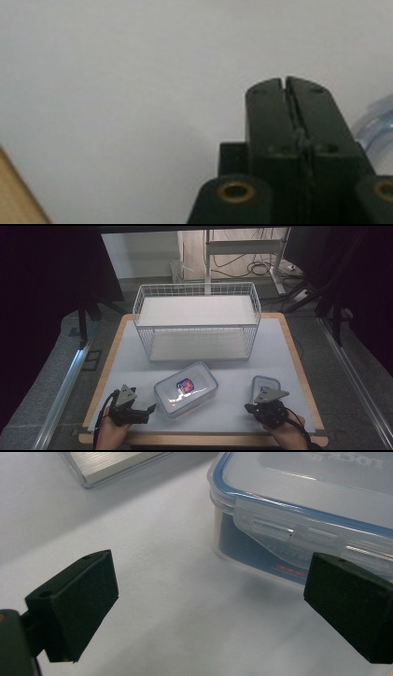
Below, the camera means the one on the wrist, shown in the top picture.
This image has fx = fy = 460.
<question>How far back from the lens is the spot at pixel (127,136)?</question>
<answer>0.157 metres</answer>
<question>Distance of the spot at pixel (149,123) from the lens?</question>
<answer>0.158 metres</answer>
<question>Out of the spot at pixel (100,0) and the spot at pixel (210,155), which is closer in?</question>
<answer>the spot at pixel (210,155)</answer>
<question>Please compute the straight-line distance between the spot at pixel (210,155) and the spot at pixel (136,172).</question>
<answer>0.024 metres</answer>
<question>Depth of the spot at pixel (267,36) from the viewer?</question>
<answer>0.165 metres</answer>
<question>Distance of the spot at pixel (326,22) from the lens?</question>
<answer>0.165 metres</answer>
